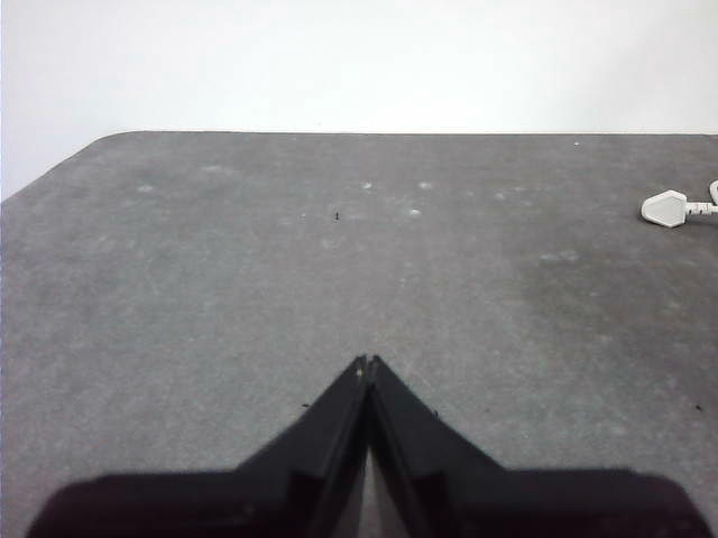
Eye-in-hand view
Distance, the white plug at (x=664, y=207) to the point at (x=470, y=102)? 31.9 centimetres
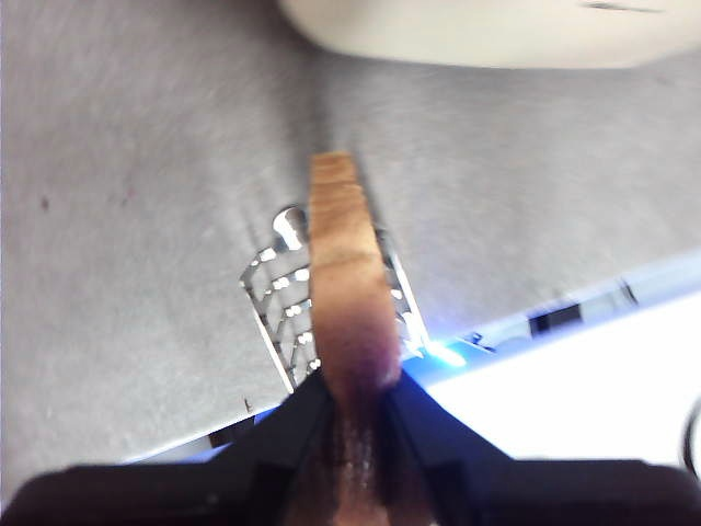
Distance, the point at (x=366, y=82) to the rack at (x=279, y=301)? 14.2 centimetres
